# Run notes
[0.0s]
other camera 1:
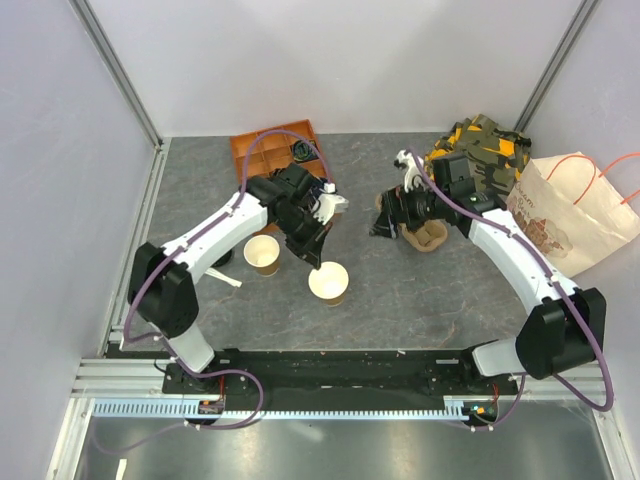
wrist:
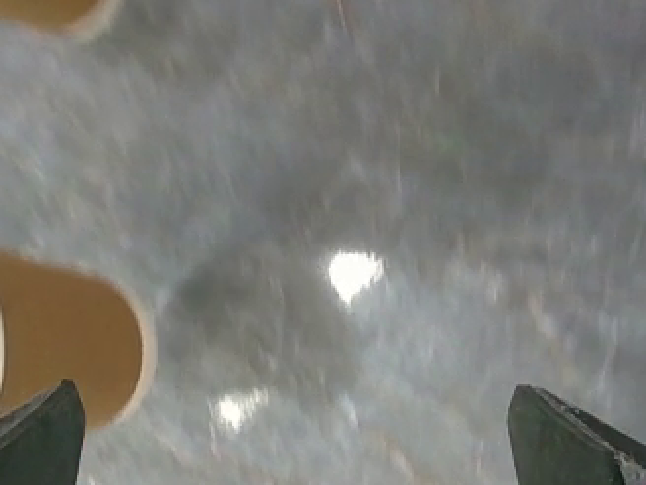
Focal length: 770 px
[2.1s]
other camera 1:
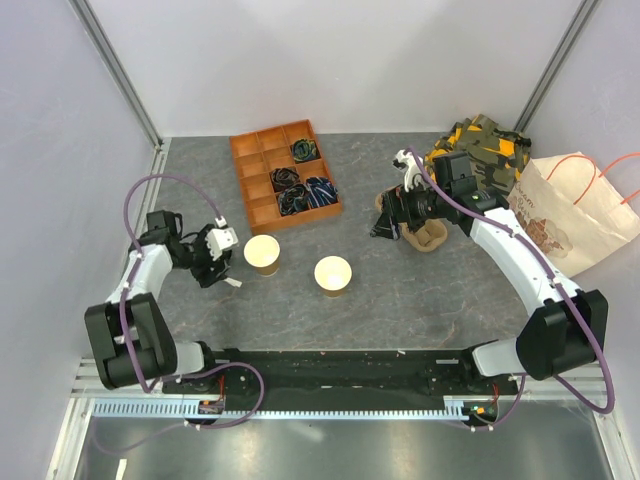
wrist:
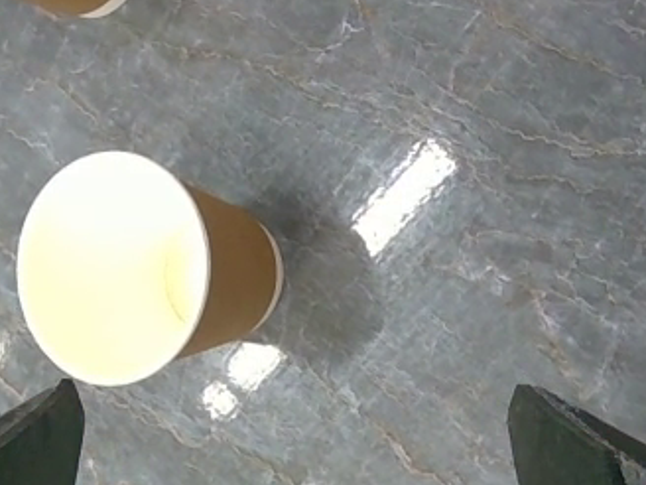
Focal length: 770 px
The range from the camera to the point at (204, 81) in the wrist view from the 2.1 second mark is 38.5 centimeters.
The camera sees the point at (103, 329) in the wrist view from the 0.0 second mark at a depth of 28.6 centimeters.
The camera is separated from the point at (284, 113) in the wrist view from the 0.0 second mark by 36.1 centimeters.
